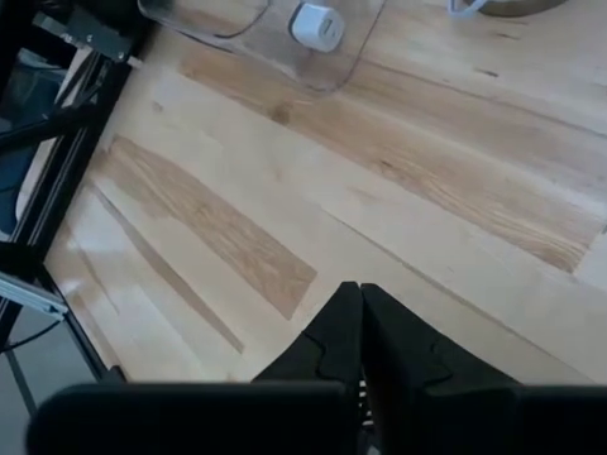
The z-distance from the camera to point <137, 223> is 18.4 in.
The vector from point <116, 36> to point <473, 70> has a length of 17.5 in.
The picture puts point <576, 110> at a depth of 9.3 in.
